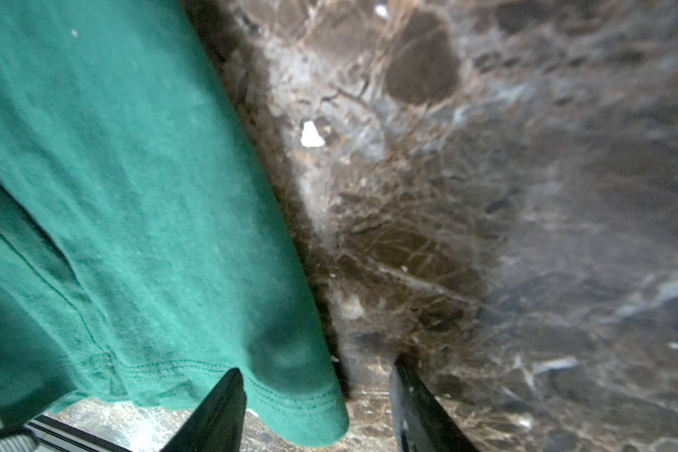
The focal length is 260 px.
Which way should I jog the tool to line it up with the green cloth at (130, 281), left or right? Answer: Left
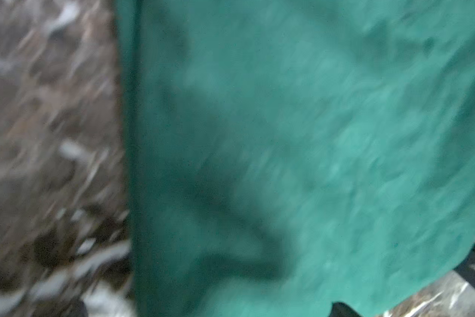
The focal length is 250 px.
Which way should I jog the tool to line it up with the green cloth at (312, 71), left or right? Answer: Right
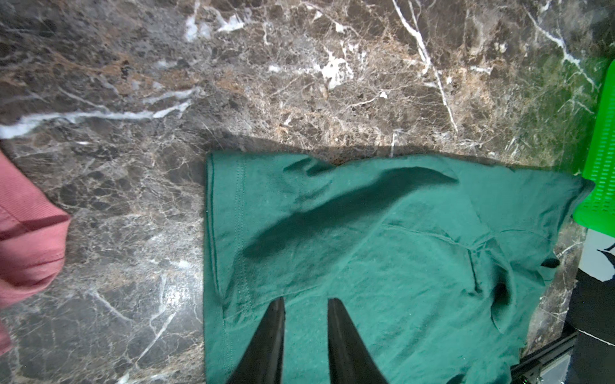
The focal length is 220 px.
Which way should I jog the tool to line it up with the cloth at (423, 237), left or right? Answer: Right
